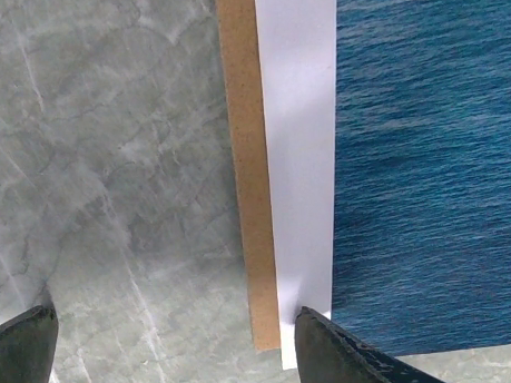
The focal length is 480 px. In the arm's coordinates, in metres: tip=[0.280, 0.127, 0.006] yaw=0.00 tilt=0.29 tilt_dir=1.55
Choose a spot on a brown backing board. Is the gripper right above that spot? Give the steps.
Brown backing board: at (263, 337)
Spot straight below the gripper: (172, 310)
Offset right in the picture ≈ 0.030 m
Offset up in the picture ≈ -0.012 m
Picture right, in the arm's axes = (cos(yaw), sin(yaw)) = (cos(0.00), sin(0.00)) = (1.000, 0.000)
Picture up, in the arm's axes = (-sin(yaw), cos(yaw)) = (0.000, 1.000)
Move = offset right × picture right + offset up × picture up = 0.030 × (1.000, 0.000) + (-0.012) × (0.000, 1.000) = (0.030, -0.012) m
Target = tip + move = (0.280, 0.127) + (0.030, -0.012) = (0.310, 0.115) m
Distance to move = √(0.030² + (-0.012)²) = 0.032 m
Lined up (within 0.02 m)? 0.032 ≥ 0.02, so no
